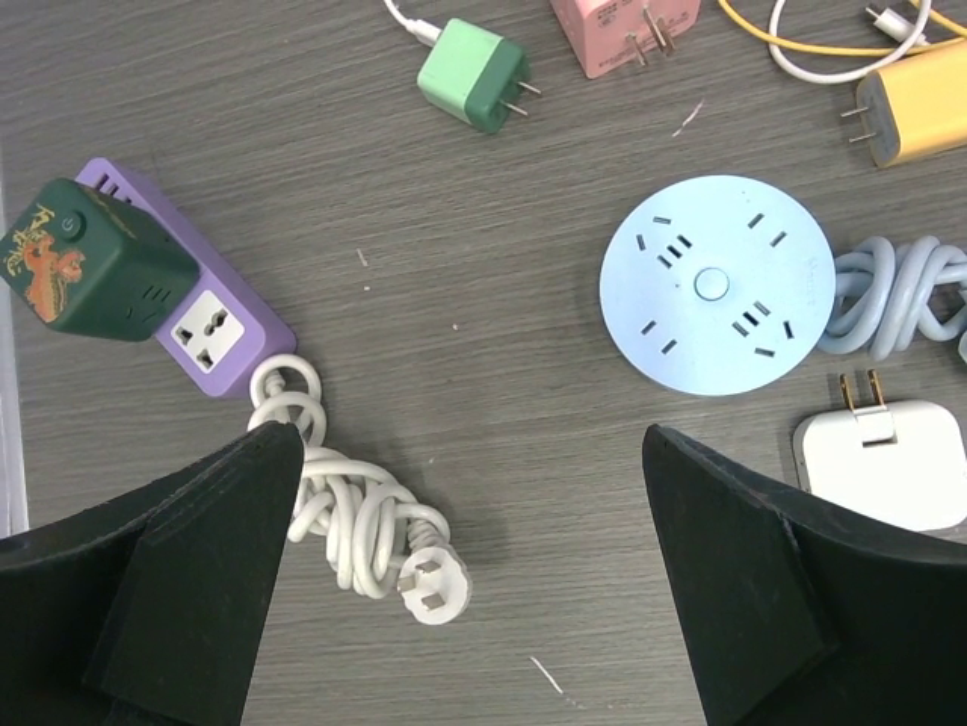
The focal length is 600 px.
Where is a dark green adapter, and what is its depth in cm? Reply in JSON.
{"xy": [92, 263], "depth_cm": 26.3}
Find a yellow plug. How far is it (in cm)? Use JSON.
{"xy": [911, 102], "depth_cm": 25.5}
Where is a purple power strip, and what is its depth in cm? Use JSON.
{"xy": [266, 336], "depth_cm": 31.0}
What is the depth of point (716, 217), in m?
0.265
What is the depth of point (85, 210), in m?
0.266
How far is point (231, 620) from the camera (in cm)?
10.7
